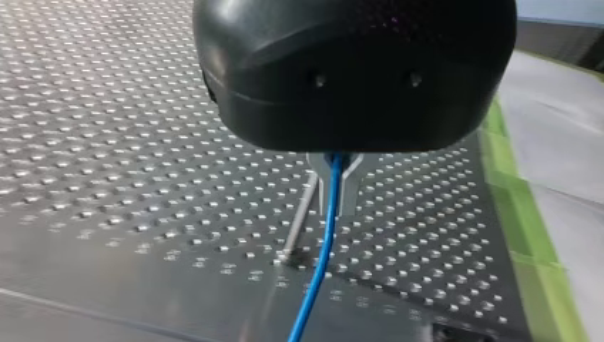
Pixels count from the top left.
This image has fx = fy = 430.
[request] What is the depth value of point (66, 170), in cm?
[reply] It's roughly 33.5 centimetres from the lens.
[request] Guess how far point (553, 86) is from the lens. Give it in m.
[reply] 0.730 metres.
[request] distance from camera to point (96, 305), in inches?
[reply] 10.4 inches or so.
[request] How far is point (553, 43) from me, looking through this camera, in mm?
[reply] Approximately 930 millimetres.
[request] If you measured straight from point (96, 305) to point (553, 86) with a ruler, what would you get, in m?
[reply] 0.754 metres or so.
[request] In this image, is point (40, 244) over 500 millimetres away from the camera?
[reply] no
